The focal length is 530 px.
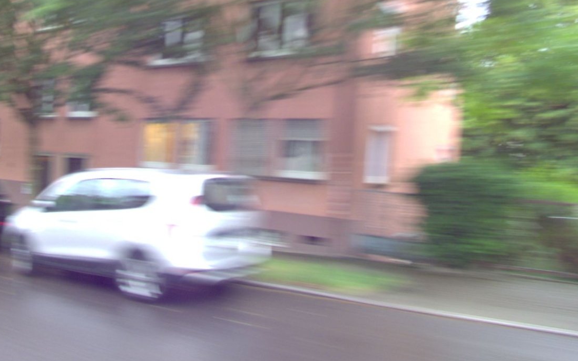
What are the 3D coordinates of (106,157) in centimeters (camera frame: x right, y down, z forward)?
(-556, -70, 1544)

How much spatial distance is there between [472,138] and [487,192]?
16303 millimetres

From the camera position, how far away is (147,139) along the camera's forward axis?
14981 millimetres

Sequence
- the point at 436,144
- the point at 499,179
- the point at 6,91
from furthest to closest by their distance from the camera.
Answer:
the point at 436,144 > the point at 6,91 > the point at 499,179

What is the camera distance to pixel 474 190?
10.6 m

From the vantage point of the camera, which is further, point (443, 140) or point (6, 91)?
point (443, 140)

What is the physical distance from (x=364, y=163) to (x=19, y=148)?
12323 mm

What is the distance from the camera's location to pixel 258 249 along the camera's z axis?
7.21 metres

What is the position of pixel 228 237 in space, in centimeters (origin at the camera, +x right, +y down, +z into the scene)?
(-76, 69, 653)

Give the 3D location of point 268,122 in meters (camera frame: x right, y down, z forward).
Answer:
(-0.52, -1.40, 13.08)

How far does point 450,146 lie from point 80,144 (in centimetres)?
1336

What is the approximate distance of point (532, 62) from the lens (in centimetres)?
1188

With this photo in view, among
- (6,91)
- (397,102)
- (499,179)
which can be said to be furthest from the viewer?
(397,102)

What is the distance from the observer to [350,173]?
39.7 feet

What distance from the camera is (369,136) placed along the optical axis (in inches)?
489

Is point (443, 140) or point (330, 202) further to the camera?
point (443, 140)

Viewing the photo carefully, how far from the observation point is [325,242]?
41.3 feet

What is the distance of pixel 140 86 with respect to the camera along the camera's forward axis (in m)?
14.9

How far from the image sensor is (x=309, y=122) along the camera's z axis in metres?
12.6

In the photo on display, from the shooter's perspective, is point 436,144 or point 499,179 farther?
point 436,144

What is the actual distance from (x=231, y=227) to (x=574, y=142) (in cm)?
2110

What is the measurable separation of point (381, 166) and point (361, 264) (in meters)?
3.18

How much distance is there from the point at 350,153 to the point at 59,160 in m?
9.87
